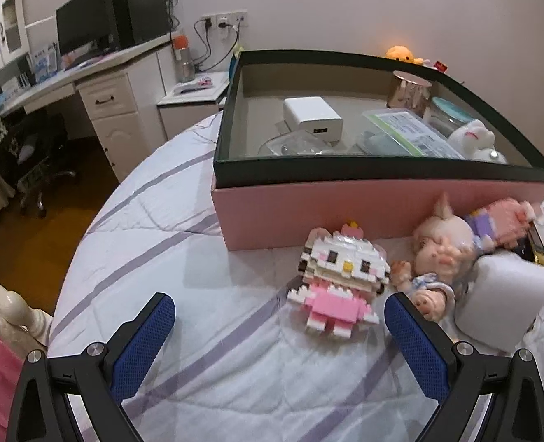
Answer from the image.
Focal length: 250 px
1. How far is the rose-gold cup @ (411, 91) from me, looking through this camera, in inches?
Approximately 8.0in
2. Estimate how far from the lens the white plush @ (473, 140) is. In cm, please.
Approximately 14.6cm
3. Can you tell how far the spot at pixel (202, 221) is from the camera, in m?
Approximately 0.153m
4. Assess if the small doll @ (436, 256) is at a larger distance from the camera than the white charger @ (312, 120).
No
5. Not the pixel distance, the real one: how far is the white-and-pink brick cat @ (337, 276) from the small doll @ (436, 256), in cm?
Approximately 4.9cm
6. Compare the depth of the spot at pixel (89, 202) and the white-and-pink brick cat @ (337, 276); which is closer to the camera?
The white-and-pink brick cat @ (337, 276)
